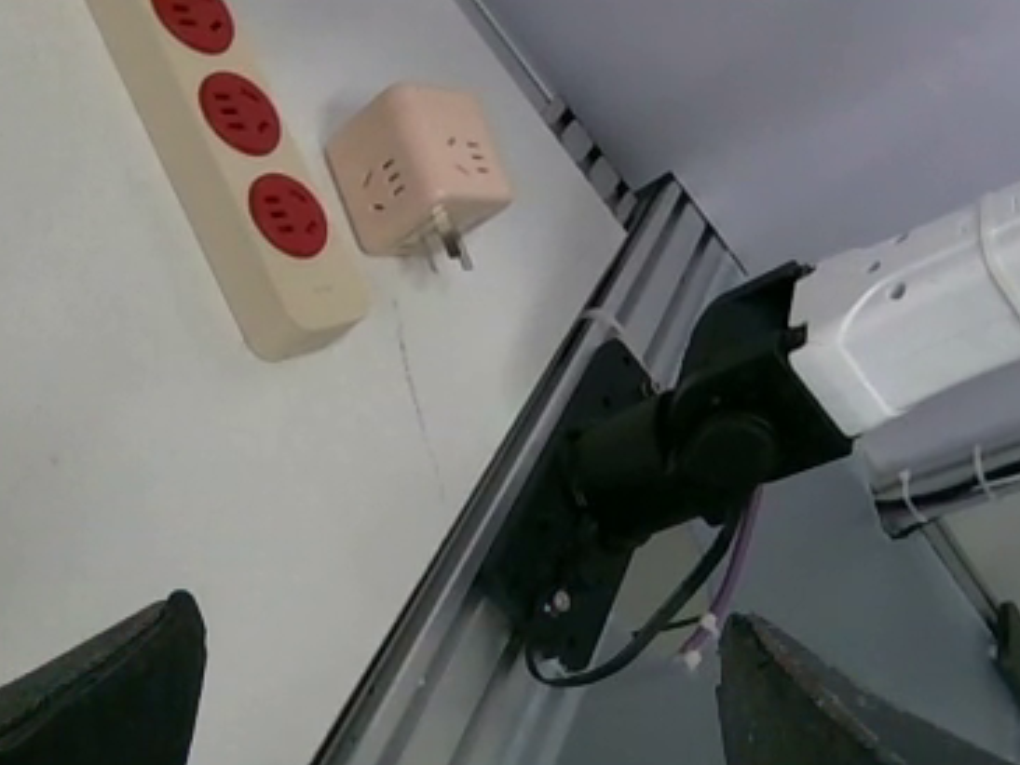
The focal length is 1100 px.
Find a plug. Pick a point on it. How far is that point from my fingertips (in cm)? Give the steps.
Where the fingertips would meet: pixel (458, 631), depth ~ 14.9 cm
Plug: pixel (423, 180), depth ~ 47.1 cm
Forward = object depth - fingertip depth = 47.1 - 14.9 = 32.2 cm
Right of the fingertips ~ -2.8 cm
Down from the fingertips ~ -15.6 cm
Distance = sqrt(forward**2 + right**2 + down**2) = sqrt(32.2**2 + (-2.8)**2 + (-15.6)**2) = 35.9 cm
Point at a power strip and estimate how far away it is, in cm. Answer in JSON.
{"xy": [272, 241], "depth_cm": 42.4}
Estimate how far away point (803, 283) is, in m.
0.450
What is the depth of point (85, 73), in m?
0.422
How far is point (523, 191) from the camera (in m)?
0.617
